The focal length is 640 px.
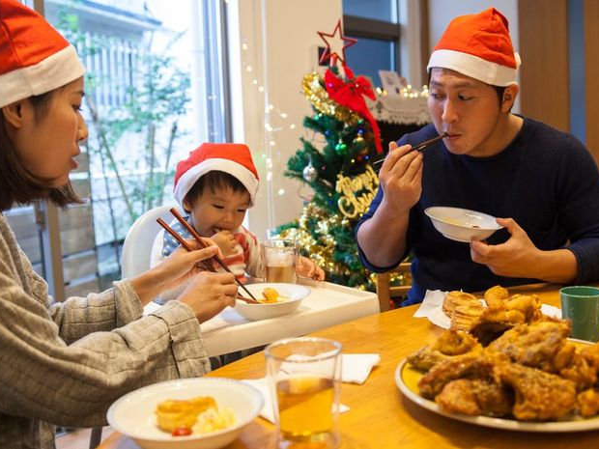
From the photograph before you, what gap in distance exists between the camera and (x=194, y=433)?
0.83 metres

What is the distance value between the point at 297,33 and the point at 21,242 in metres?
1.91

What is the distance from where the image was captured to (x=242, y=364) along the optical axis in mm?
1198

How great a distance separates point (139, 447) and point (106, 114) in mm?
2683

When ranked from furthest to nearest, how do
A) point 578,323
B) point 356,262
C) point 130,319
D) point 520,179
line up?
point 356,262 > point 520,179 > point 130,319 > point 578,323

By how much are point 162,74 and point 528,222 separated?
2374 millimetres

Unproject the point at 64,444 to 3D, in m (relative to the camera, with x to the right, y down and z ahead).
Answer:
(-1.04, 0.97, 2.89)

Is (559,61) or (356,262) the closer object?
(356,262)

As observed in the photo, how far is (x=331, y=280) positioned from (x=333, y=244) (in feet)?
0.60

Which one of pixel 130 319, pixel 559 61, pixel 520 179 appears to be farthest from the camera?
pixel 559 61

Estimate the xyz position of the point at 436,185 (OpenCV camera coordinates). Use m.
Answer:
(0.42, -0.12, 1.98)

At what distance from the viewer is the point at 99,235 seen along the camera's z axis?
3365 mm

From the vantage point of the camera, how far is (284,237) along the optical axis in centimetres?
328

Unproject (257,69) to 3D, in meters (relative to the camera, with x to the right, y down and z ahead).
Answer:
(-0.24, -0.89, 3.68)

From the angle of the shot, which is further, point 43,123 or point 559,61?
point 559,61

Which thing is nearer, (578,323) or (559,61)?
(578,323)

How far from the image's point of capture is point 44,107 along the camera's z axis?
1.18m

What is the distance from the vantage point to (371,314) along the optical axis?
1706mm

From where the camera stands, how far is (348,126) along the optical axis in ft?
10.2

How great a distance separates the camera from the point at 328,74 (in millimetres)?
3054

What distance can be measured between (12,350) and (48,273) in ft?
7.42

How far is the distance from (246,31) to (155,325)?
9.17ft

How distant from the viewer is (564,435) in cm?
83
